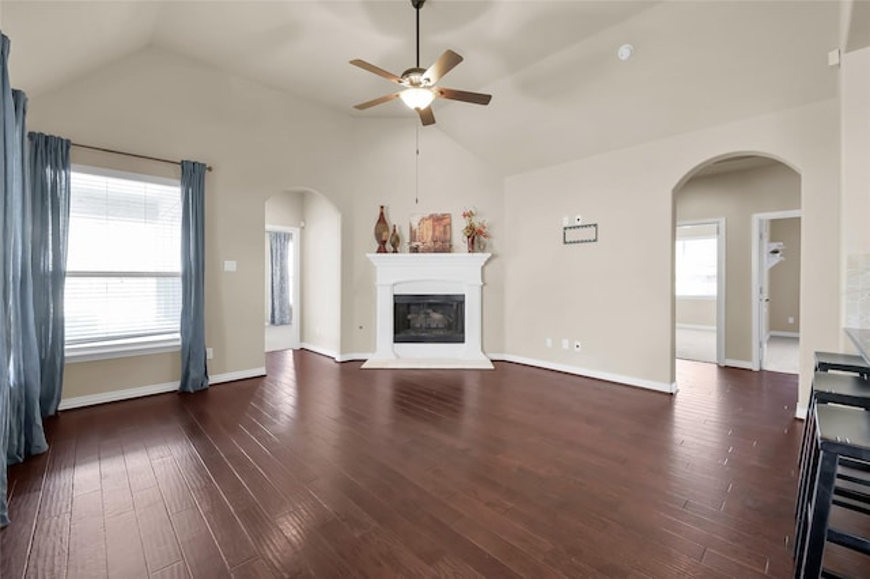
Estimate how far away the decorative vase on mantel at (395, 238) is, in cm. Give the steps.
Edges: (395, 224), (394, 253)
True size ≈ 41.4 cm
Size in pixels = √((395 - 394)² + (253 - 224)²) = 29 px
Focal length ≈ 380 px
Depth = focal length · true size / size in pixels = 380 · 41.4 / 29 = 542.5 cm
